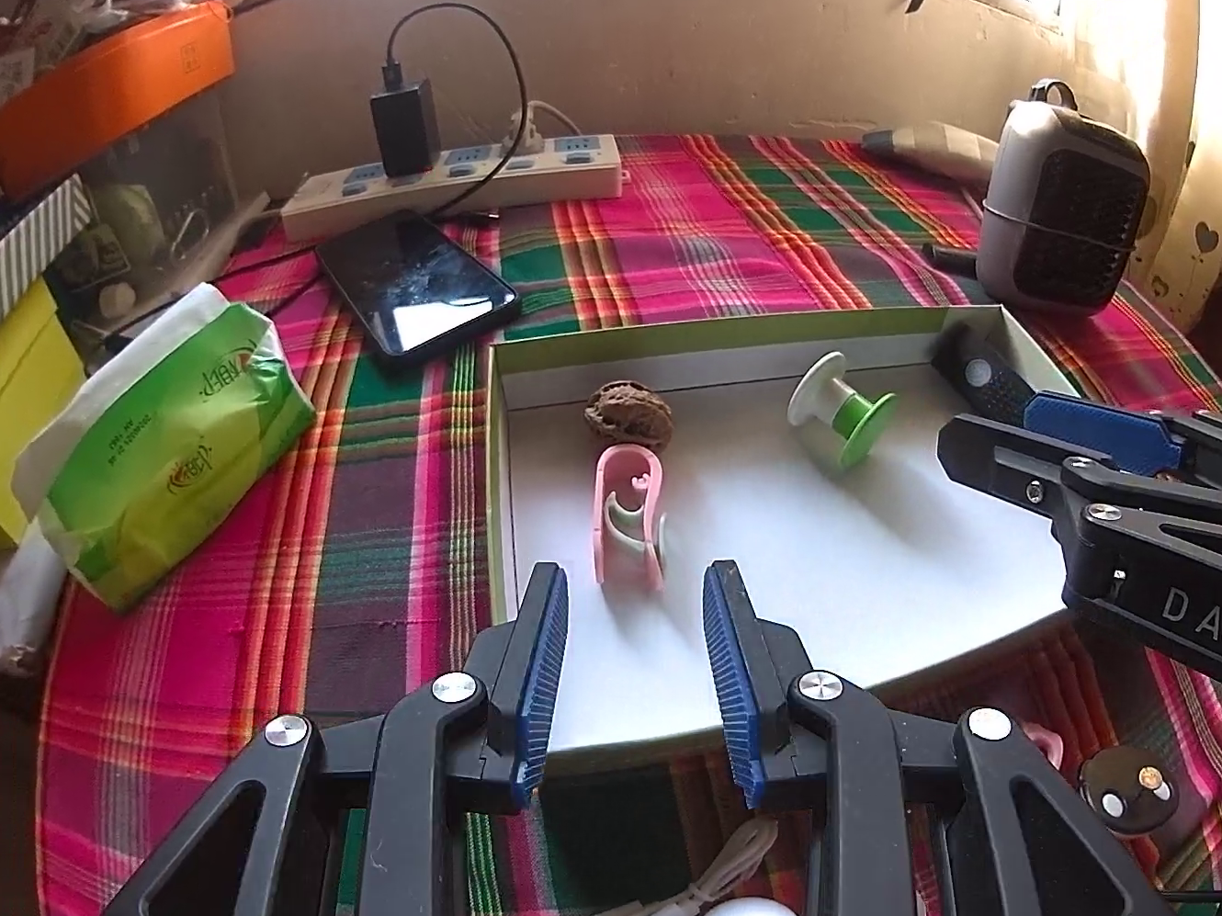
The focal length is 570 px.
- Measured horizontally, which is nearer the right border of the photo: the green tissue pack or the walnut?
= the walnut
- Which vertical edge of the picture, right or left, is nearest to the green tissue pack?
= left
